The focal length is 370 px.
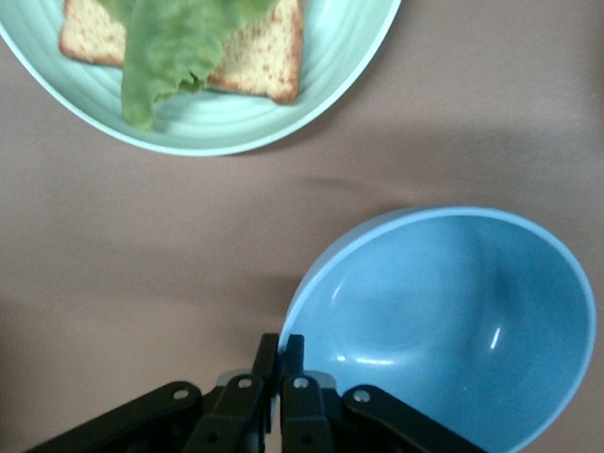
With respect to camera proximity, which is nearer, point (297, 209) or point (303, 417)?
point (303, 417)

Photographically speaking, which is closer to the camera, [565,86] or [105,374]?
[565,86]

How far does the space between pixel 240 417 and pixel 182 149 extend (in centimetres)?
13.0

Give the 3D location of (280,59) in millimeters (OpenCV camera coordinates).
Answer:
(-11, -78, 167)

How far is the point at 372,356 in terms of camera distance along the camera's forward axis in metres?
0.197

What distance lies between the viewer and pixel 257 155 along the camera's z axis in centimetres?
20.6

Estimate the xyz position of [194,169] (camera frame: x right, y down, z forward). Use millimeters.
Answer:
(-64, -35, 211)

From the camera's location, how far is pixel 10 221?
0.229 meters

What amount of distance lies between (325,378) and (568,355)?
0.332 feet

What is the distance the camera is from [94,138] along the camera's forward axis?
0.210 meters

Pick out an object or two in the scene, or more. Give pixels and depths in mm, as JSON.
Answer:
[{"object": "blue bowl", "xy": [444, 321], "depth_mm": 190}]

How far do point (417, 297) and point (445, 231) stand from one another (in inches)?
1.59

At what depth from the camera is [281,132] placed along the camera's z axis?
0.571ft

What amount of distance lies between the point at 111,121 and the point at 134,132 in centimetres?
1.3

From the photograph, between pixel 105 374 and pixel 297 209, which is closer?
pixel 297 209

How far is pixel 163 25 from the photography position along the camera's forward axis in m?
0.151

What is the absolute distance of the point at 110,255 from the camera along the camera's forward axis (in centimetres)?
23.1

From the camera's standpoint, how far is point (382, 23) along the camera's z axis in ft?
0.516
